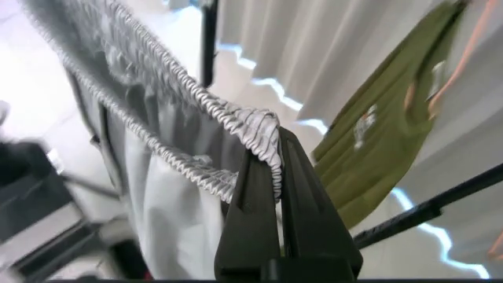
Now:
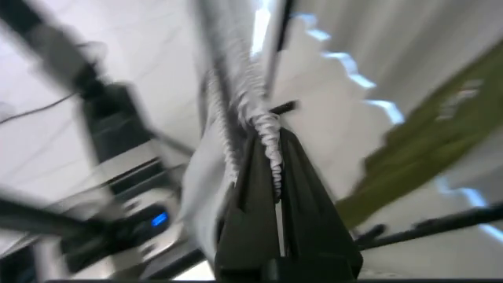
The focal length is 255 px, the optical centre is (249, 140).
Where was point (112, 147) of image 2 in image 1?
[21, 218]
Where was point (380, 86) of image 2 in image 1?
[309, 106]
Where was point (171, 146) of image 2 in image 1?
[105, 195]
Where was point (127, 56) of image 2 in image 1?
[43, 102]
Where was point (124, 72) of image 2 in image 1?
[40, 120]
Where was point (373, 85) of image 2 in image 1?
[302, 105]
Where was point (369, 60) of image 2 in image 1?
[295, 84]
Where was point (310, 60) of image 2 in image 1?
[241, 89]
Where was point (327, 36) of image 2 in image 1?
[254, 64]
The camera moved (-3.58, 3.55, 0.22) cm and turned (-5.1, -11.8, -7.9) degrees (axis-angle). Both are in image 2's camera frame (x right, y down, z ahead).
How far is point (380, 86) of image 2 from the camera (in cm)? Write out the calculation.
In image 1: (309, 106)
Lens distortion: small
With the camera's turn undone = (309, 106) rotated by (5.1, 11.8, 7.9) degrees = (376, 92)
Disparity in y = 92 - 86 = 6 px, too small to triangulate
Estimated depth ≈ 133.9 cm
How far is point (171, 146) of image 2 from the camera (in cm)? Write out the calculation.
In image 1: (105, 195)
Lens distortion: small
With the camera's turn undone = (105, 195) rotated by (5.1, 11.8, 7.9) degrees = (165, 153)
Disparity in y = 153 - 146 = 7 px, too small to triangulate
Estimated depth ≈ 118.7 cm
